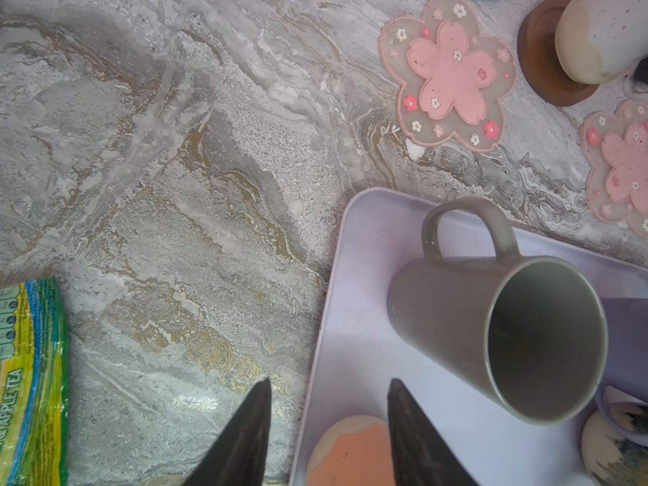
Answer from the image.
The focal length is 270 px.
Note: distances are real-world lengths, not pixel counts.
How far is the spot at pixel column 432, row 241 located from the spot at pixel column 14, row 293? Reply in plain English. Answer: ~29 centimeters
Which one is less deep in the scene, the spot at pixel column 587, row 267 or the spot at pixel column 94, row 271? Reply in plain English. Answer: Should be the spot at pixel column 94, row 271.
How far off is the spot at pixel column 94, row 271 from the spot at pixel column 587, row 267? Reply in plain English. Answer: My estimate is 46 centimeters.
